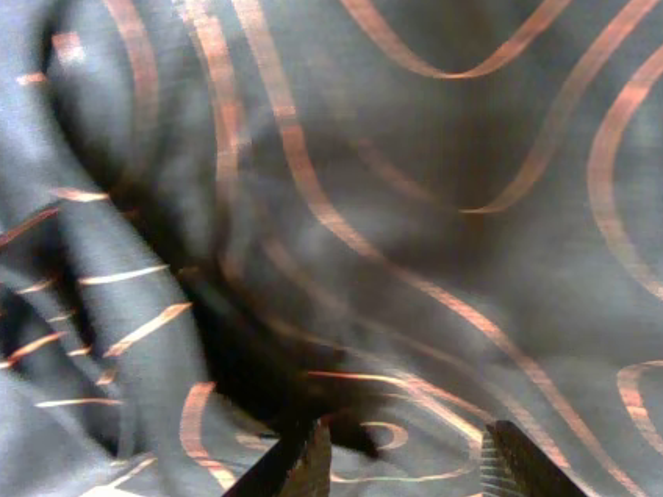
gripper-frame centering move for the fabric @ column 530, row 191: Right 26 millimetres and up 41 millimetres.
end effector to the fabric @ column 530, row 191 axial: 27 millimetres.
